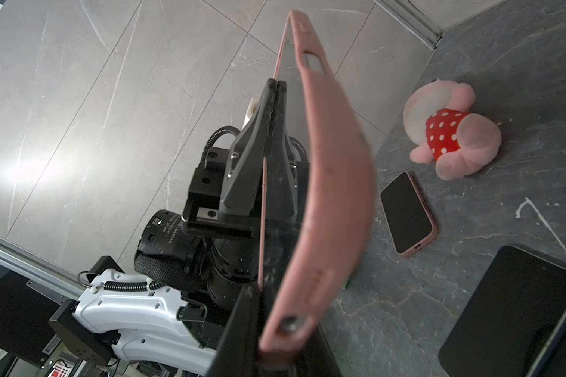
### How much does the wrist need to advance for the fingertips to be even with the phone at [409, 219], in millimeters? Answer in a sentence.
Counting only the direction the gripper points, the phone at [409, 219] is ahead of the jaw tips by 262 mm.

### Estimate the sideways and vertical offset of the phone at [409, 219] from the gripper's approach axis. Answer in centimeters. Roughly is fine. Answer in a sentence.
It's 22 cm right and 19 cm down in the gripper's frame.

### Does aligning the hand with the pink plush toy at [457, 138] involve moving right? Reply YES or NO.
YES

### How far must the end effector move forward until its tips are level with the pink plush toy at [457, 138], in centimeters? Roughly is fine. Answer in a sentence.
The forward offset of the pink plush toy at [457, 138] from the gripper's fingertips along the tool axis is 25 cm.

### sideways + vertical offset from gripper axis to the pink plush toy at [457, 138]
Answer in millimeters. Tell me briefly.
Move 238 mm right and 44 mm down.

